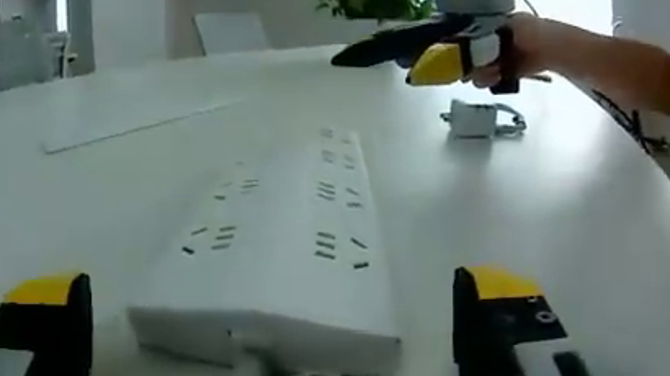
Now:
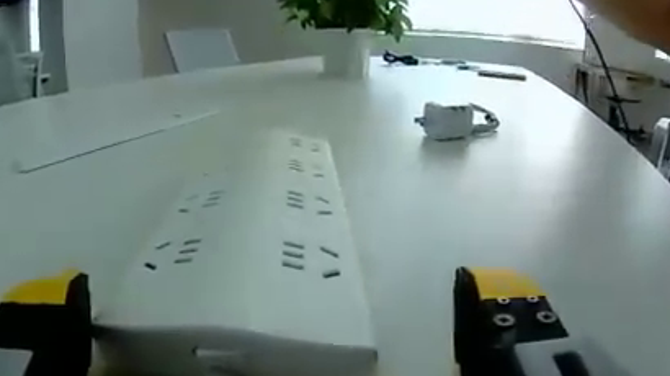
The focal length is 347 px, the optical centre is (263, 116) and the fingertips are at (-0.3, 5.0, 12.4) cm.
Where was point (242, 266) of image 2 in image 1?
[277, 254]
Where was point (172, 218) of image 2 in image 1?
[207, 204]
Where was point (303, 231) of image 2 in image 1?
[334, 222]
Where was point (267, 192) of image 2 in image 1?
[299, 182]
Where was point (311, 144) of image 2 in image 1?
[342, 136]
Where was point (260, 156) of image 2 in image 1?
[292, 146]
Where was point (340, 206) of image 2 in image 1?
[369, 199]
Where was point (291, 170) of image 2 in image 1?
[323, 161]
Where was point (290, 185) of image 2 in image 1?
[321, 176]
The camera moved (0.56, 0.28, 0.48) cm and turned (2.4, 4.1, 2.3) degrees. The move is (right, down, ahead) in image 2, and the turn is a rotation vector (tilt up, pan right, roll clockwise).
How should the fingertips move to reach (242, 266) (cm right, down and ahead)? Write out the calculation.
Same point in image 1: (277, 254)
Lens distortion: too large to triangulate
Depth by eye ≈ 10.5 cm
Right of the camera ≈ -0.7 cm
Down from the camera ≈ 4.8 cm
Offset = (right, down, depth) - fingertips = (-0.7, 4.8, 10.5) - (-0.3, 5.0, 12.4) = (-0.4, -0.2, -1.9) cm
If I closed now, would that point be between the fingertips? yes
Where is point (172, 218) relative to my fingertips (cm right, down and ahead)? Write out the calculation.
Same point in image 1: (207, 204)
Lens distortion: too large to triangulate
Depth by eye ≈ 15.4 cm
Right of the camera ≈ -4.3 cm
Down from the camera ≈ 4.8 cm
Offset = (right, down, depth) - fingertips = (-4.3, 4.8, 15.4) - (-0.3, 5.0, 12.4) = (-4.0, -0.2, 3.0) cm
If I closed now, would that point be between the fingertips? no
